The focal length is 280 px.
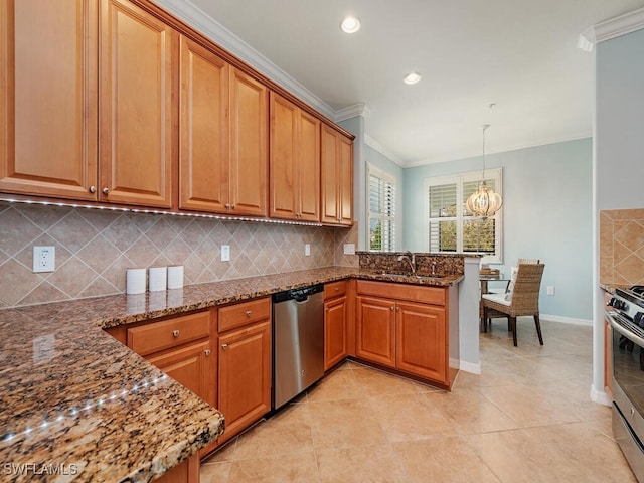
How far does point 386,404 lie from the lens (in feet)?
6.97

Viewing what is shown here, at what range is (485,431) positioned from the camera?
72.1 inches

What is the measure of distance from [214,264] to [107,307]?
0.86 metres

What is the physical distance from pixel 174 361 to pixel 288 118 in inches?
78.7

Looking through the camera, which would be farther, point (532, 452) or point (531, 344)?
point (531, 344)

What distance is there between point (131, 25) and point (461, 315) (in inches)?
125

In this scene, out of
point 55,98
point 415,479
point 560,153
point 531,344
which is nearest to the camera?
point 55,98

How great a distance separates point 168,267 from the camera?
1.85m

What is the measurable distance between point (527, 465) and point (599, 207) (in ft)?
6.06

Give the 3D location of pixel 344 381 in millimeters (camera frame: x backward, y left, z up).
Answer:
(-2455, -198, -1226)

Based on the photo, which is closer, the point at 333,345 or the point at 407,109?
the point at 333,345

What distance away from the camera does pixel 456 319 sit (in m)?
2.57

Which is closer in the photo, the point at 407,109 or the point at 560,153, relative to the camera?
the point at 407,109

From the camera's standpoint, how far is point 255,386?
1.81 m

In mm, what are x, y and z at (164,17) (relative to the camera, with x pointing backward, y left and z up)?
(-1576, 883, 1255)

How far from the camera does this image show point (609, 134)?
2.07m

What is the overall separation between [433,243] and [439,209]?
0.65 metres

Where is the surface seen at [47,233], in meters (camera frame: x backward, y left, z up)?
(-1.46, 1.43, 0.04)

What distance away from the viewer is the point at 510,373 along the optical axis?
2.61m

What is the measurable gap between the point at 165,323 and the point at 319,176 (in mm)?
1911

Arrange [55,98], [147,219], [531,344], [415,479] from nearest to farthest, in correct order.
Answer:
[55,98] < [415,479] < [147,219] < [531,344]

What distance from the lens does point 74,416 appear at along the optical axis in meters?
0.51

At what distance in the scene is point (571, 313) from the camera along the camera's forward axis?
4.15 meters
